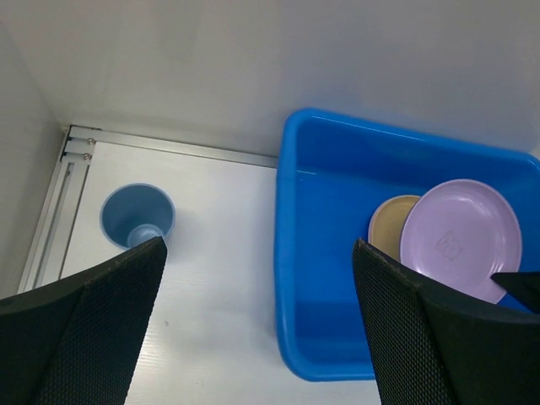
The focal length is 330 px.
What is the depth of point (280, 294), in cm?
40.0
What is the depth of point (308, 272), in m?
0.56
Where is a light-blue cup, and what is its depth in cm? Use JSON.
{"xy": [137, 213], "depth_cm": 48.1}
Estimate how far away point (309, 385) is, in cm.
50.6
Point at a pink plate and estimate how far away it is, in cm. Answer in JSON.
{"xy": [461, 234], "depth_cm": 50.3}
